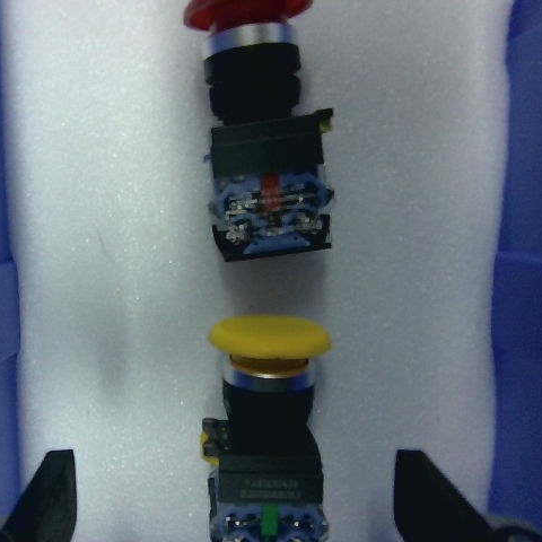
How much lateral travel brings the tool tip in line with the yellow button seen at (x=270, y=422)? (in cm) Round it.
right 1
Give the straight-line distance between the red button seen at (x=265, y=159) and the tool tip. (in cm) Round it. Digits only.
9
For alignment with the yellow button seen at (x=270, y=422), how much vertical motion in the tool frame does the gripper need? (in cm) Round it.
up 1
